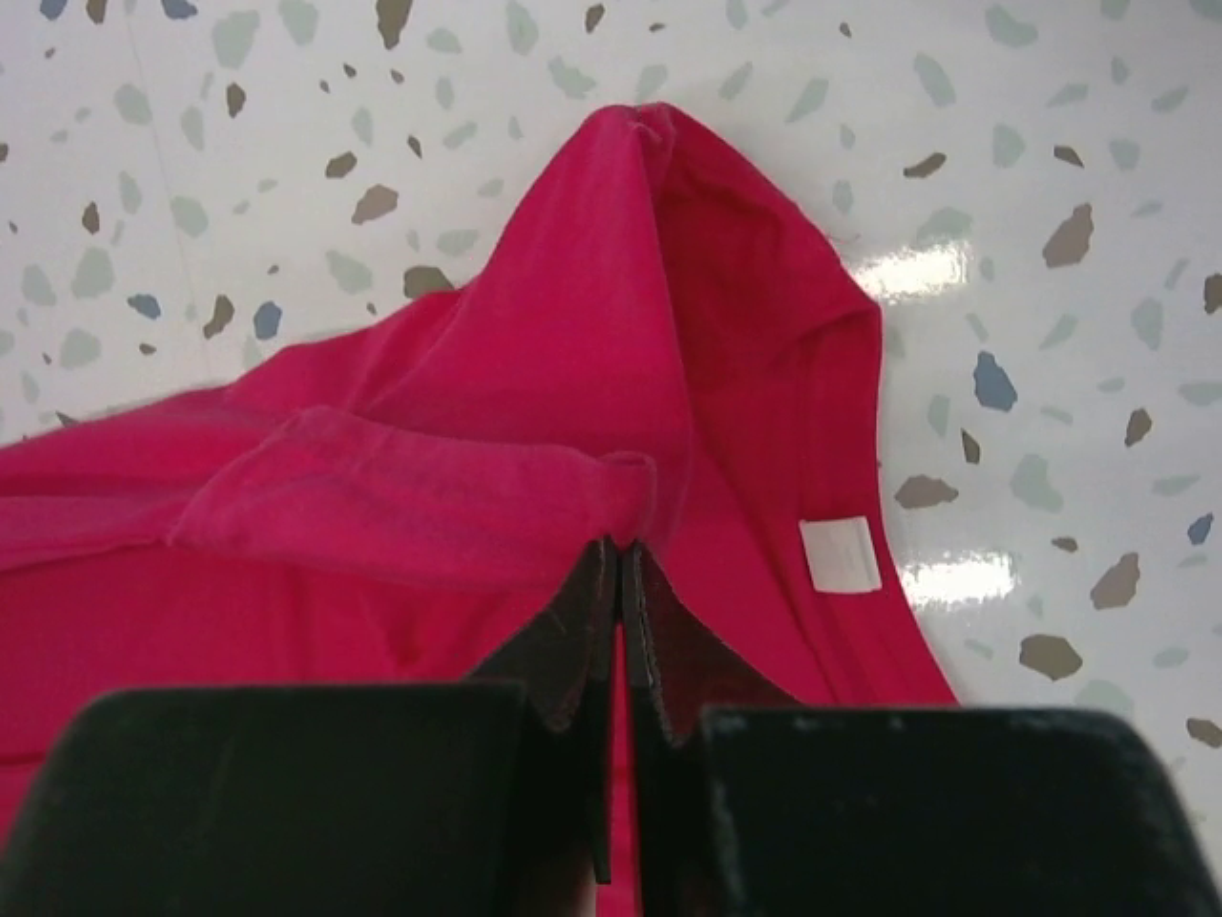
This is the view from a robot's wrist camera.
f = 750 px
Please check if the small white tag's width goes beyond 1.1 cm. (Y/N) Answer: Y
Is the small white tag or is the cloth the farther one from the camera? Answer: the small white tag
